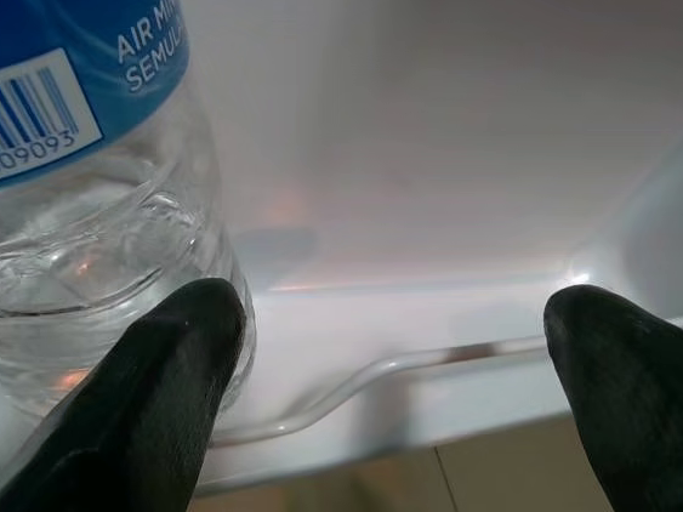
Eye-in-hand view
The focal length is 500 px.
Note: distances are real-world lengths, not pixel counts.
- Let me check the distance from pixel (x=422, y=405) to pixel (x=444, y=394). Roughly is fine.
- 12mm
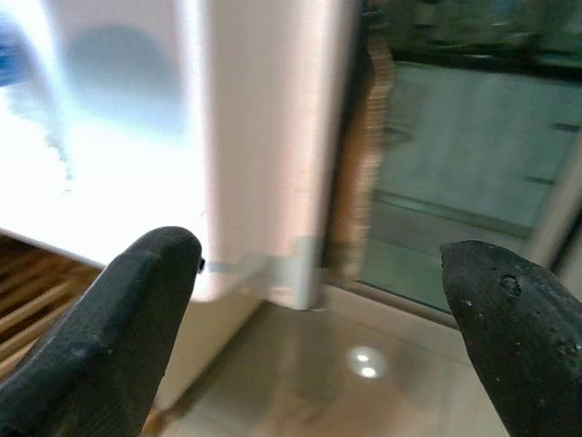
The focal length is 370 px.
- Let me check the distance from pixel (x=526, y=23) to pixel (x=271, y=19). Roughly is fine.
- 882mm
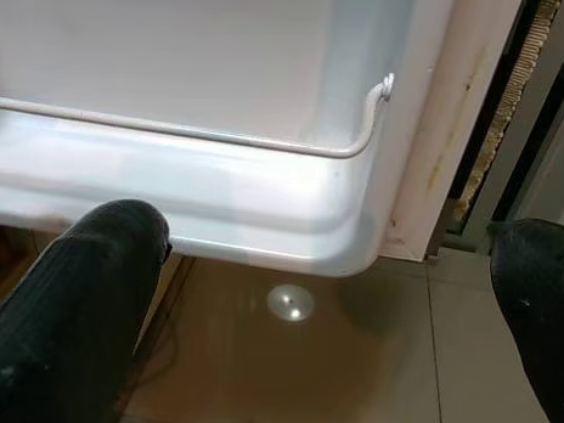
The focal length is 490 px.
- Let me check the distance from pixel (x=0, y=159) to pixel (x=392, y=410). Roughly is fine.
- 798mm
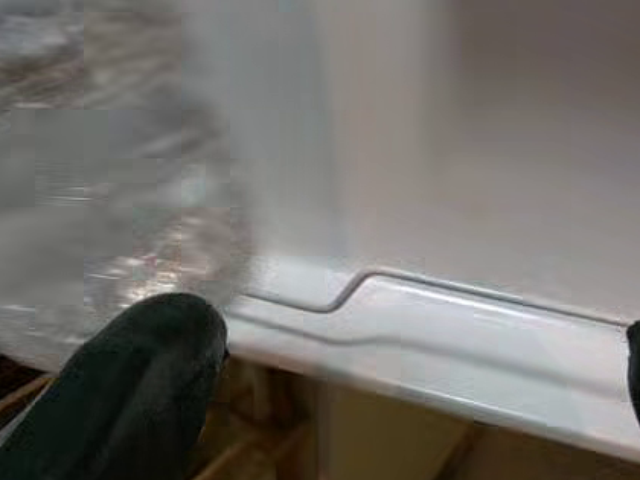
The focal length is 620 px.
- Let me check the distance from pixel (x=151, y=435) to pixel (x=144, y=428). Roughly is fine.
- 3mm
